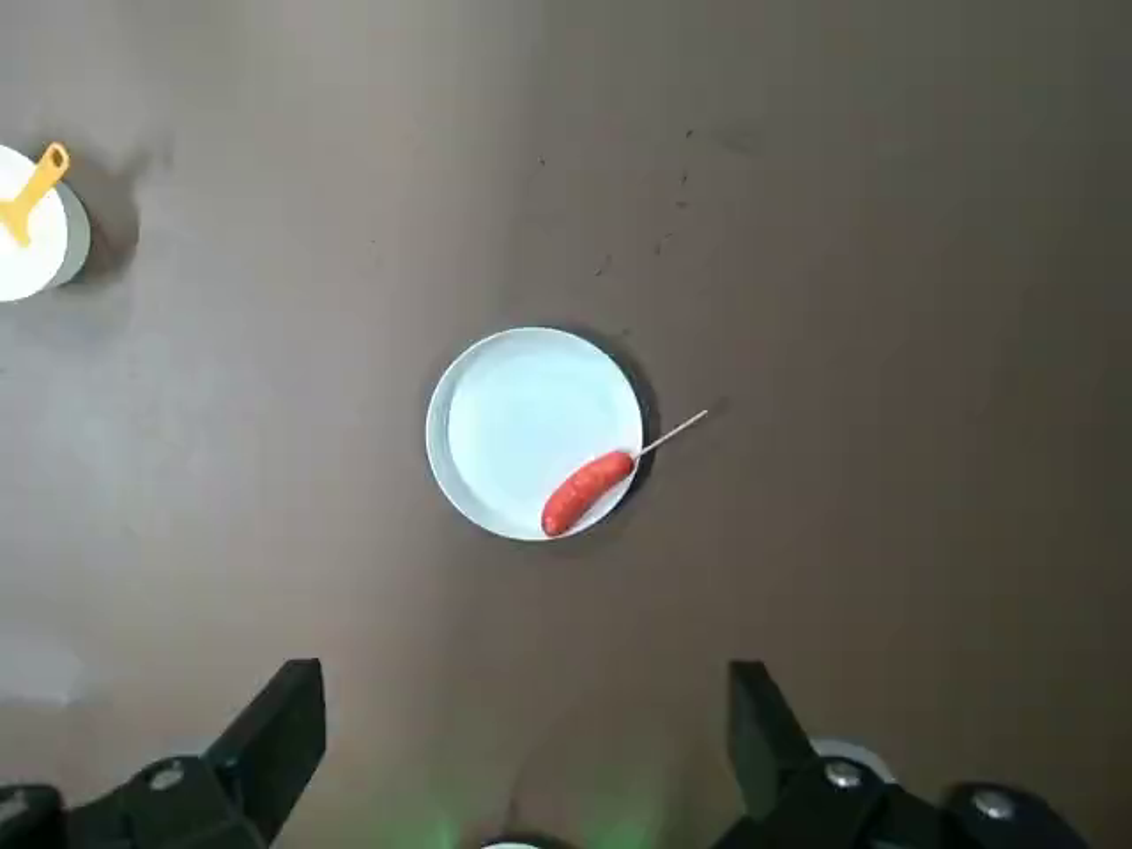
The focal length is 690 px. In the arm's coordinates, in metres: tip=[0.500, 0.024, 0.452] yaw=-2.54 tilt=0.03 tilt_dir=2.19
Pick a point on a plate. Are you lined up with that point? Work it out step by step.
Plate: pixel (513, 414)
Spot straight below the gripper: (559, 416)
Offset right in the picture ≈ -0.039 m
Offset up in the picture ≈ 0.001 m
Picture right, in the arm's axes = (cos(yaw), sin(yaw)) = (cos(-2.54), sin(-2.54)) = (-0.824, -0.566)
Picture up, in the arm's axes = (-sin(yaw), cos(yaw)) = (0.566, -0.824)
Move = offset right × picture right + offset up × picture up = -0.039 × (-0.824, -0.566) + 0.001 × (0.566, -0.824) = (0.033, 0.021) m
Target = tip + move = (0.500, 0.024) + (0.033, 0.021) = (0.533, 0.045) m
Distance to move = √(0.033² + 0.021²) = 0.039 m
Lined up (within 0.02 m)? 0.039 ≥ 0.02, so no
